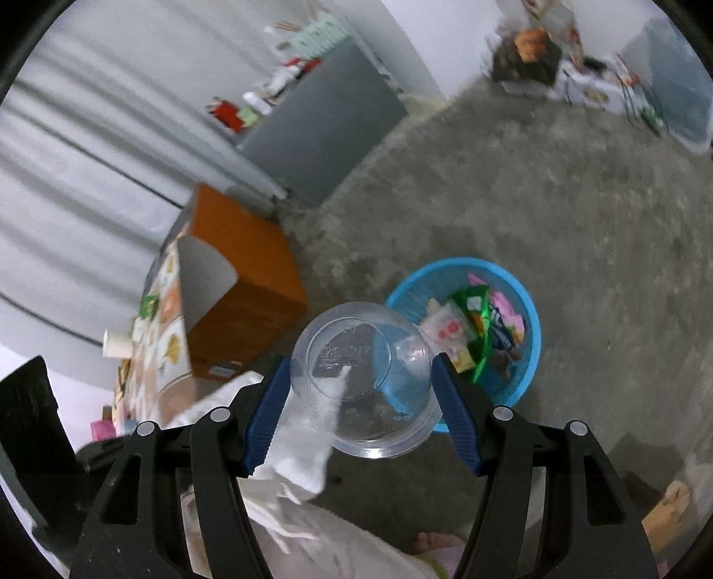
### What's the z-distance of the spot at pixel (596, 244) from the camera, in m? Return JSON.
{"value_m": 0.424}

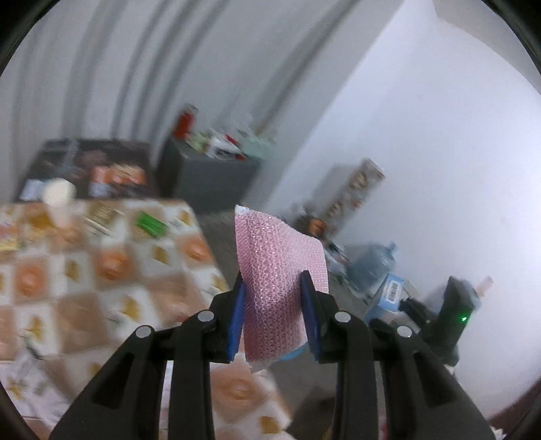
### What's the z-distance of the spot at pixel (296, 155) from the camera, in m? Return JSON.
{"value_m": 1.257}

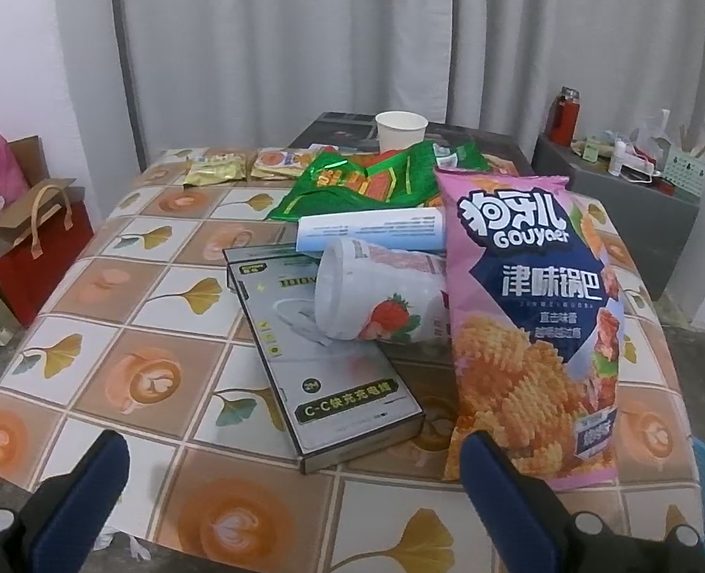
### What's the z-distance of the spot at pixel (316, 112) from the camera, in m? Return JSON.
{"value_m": 1.183}

